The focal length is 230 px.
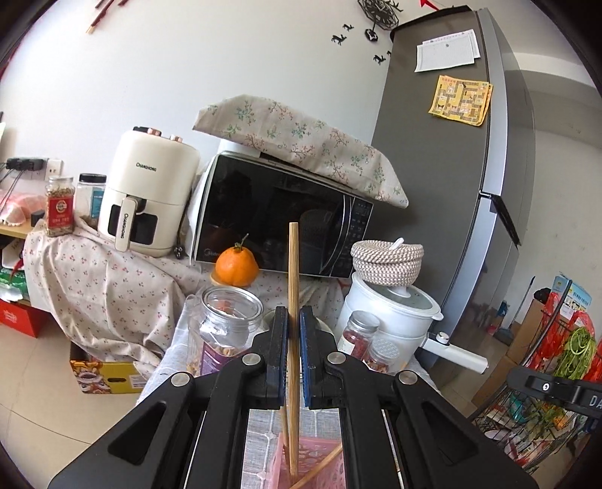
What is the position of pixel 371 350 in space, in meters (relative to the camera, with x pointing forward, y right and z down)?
(0.370, 0.137, 0.172)

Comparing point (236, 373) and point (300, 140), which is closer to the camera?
point (236, 373)

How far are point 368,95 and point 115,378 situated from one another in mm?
1469

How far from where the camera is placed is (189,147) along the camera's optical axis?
482mm

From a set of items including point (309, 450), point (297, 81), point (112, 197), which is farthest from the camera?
point (297, 81)

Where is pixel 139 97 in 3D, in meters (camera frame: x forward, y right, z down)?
(0.525, -0.540, -0.546)

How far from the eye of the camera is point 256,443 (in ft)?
0.79

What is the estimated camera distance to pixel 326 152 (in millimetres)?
519

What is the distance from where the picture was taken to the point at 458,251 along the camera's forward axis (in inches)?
22.09

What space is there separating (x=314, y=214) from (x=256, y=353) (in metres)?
0.53

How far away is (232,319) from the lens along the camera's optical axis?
0.899ft

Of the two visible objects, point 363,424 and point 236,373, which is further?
point 236,373

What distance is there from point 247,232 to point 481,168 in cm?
70.8

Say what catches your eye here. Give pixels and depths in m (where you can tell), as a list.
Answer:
- wooden chopstick [294,271]
- pink basket [313,448]: 0.187 m
- microwave [278,210]: 0.543 m

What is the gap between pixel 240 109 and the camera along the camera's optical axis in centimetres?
39.4

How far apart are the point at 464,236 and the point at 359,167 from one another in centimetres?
37.3

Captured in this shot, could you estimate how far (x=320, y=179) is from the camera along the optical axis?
1.849ft

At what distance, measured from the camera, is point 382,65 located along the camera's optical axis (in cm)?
83.8
